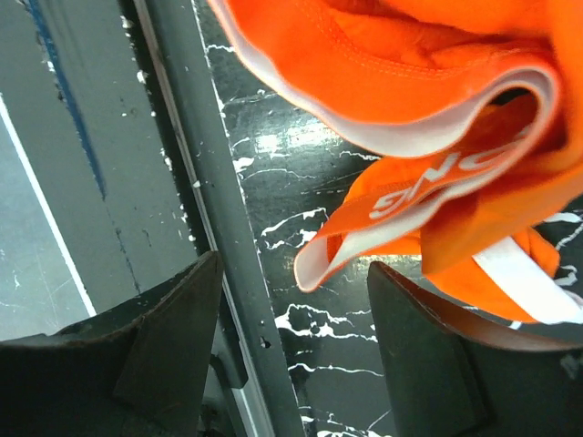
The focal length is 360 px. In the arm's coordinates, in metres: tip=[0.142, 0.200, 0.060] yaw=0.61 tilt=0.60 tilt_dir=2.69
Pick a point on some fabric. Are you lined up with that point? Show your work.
Fabric: at (392, 106)
Where the gripper would land, going straight down: (323, 225)
Offset right in the picture ≈ 0.037 m
Offset up in the picture ≈ 0.065 m
Picture right, in the arm's axes = (cos(yaw), sin(yaw)) = (cos(0.61), sin(0.61)) = (0.820, 0.573)
Picture up, in the arm's axes = (-sin(yaw), cos(yaw)) = (-0.573, 0.820)
Move = offset right · picture right + offset up · picture up = 0.037 · (0.820, 0.573) + 0.065 · (-0.573, 0.820) = (-0.007, 0.075) m
New position = tip + move = (0.142, 0.200) + (-0.007, 0.075) = (0.135, 0.275) m
Length of the move = √((-0.007)² + 0.075²) = 0.075 m
Lined up (within 0.02 m)? 0.075 ≥ 0.02, so no
